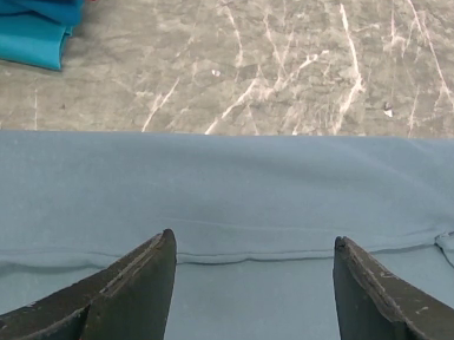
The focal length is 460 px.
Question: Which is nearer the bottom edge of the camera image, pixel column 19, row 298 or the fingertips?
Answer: pixel column 19, row 298

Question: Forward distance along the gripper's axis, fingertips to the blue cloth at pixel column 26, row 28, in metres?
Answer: 0.215 metres

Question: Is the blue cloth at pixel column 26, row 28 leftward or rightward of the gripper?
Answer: left

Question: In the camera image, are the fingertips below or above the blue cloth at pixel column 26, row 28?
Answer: below

